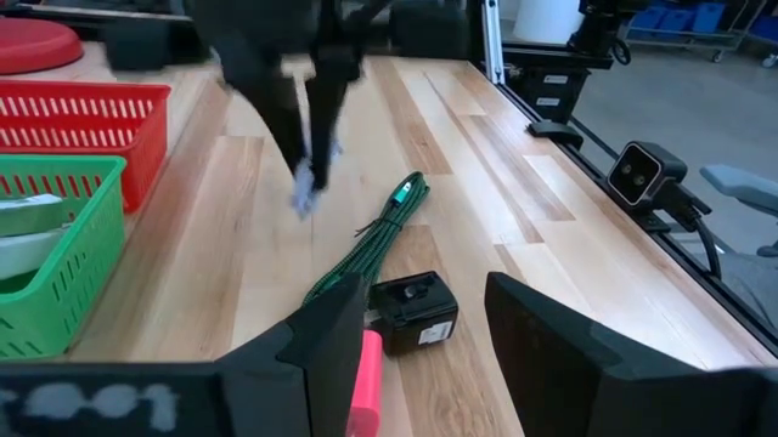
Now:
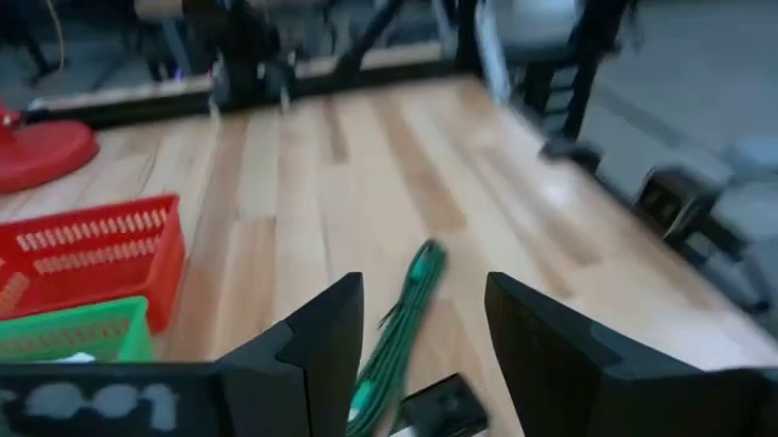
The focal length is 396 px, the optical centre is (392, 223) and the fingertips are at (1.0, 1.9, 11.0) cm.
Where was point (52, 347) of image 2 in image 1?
[16, 193]
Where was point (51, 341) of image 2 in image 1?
[16, 185]
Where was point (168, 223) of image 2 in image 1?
[154, 112]
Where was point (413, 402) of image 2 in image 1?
[384, 289]
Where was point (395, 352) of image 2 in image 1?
[372, 254]
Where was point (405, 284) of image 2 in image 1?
[386, 206]
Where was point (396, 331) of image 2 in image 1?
[375, 239]
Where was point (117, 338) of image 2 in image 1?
[87, 196]
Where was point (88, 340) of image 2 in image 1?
[55, 191]
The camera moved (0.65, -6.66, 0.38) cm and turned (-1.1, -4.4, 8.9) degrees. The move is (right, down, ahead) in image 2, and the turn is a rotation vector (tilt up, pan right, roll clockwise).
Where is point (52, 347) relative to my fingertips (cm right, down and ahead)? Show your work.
Match in image 1: (16, 193)
Lens distortion: small
With the camera's turn undone = (16, 193) rotated by (1.1, 4.4, -8.9) degrees = (69, 240)
Parallax in y = 240 - 347 = -107 px
Pixels from centre = 240 - 223 = 17 px
Depth = (focal length * move down - pixels from centre * move ahead) / parallax = (396 * (-6.66) - 17 * 0.38) / (-107) = (-2637.36 - 6.46) / (-107) = -2643.82 / (-107) = 24.7 cm
Right of the camera ~ -21.5 cm
Down from the camera ~ 7.9 cm
Offset = (right, down, depth) - fingertips = (-21.5, 7.9, 24.7) - (1.0, 1.9, 11.0) = (-22.5, 6.0, 13.7) cm
Between the fingers? no
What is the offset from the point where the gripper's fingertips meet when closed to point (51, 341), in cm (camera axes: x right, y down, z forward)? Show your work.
Match in image 1: (16, 185)
Lens distortion: small
With the camera's turn undone = (16, 185) rotated by (1.1, 4.4, -8.9) degrees = (68, 233)
Parallax in y = 233 - 341 = -108 px
Pixels from centre = 233 - 223 = 10 px
Depth = (focal length * move down - pixels from centre * move ahead) / parallax = (396 * (-6.66) - 10 * 0.38) / (-108) = (-2637.36 - 3.8) / (-108) = -2641.16 / (-108) = 24.5 cm
Right of the camera ~ -21.4 cm
Down from the camera ~ 7.4 cm
Offset = (right, down, depth) - fingertips = (-21.4, 7.4, 24.5) - (1.0, 1.9, 11.0) = (-22.4, 5.5, 13.5) cm
Between the fingers? no
